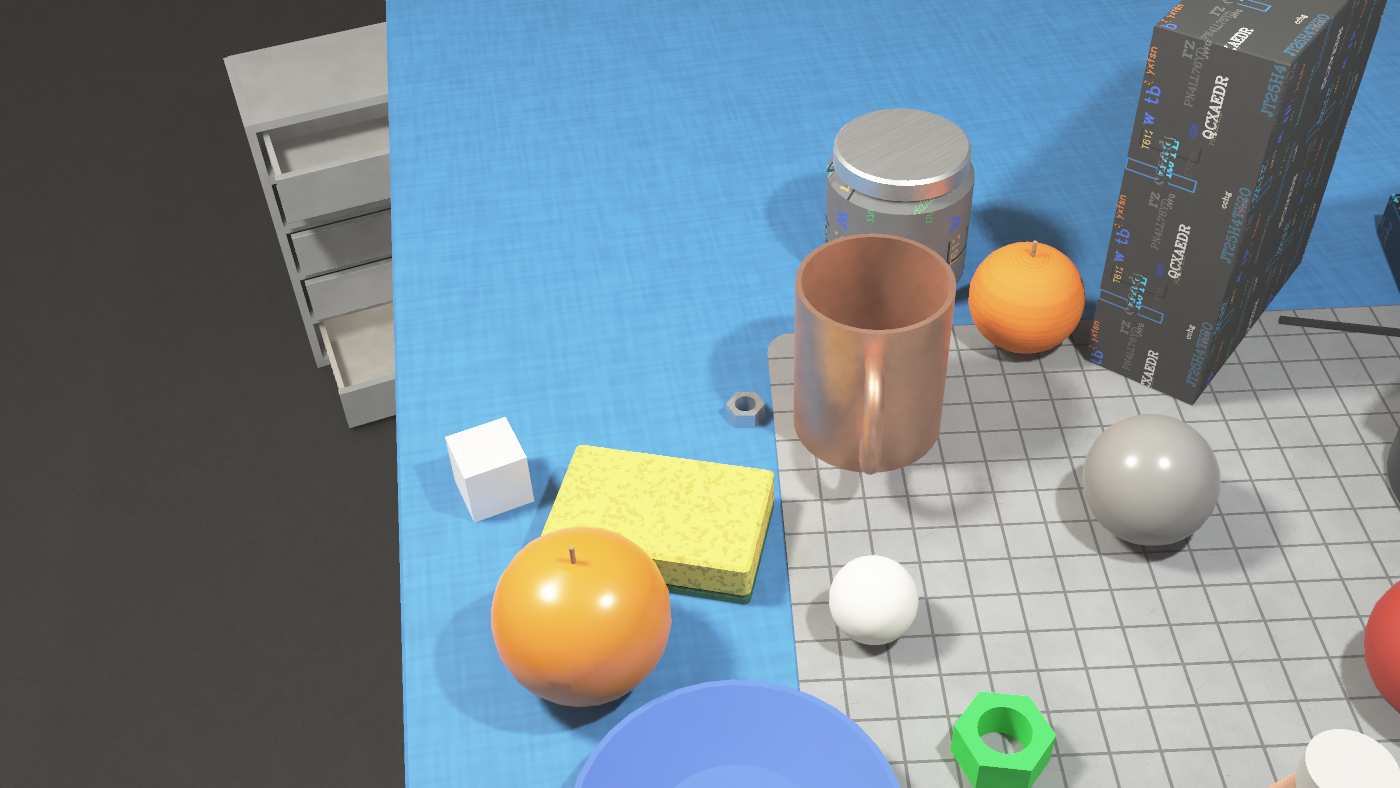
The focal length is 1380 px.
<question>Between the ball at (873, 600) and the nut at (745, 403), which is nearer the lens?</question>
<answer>the ball</answer>
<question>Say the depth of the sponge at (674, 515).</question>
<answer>It's roughly 0.705 meters from the lens.</answer>
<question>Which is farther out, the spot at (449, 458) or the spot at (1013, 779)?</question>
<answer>Looks like the spot at (449, 458).</answer>
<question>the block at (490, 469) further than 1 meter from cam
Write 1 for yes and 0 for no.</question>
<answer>0</answer>
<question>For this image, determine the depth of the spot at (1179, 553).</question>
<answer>That's 0.709 meters.</answer>
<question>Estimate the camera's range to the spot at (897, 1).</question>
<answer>It's about 1.150 meters away.</answer>
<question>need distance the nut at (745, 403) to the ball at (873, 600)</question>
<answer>About 0.185 meters.</answer>
